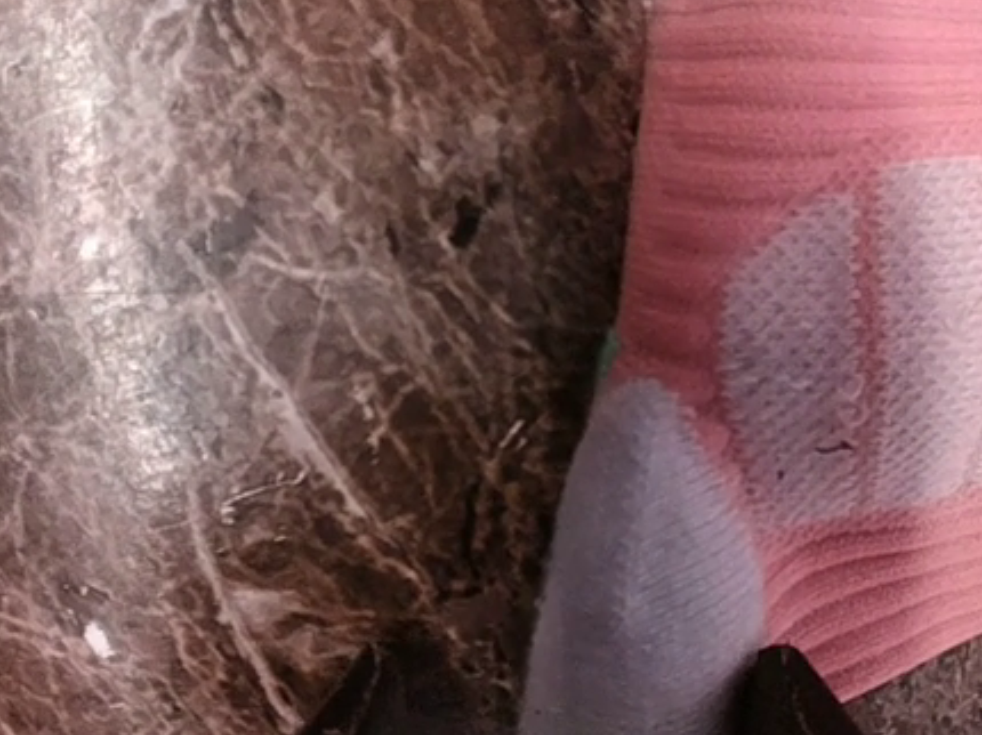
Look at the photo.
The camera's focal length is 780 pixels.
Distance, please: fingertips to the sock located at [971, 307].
6 centimeters
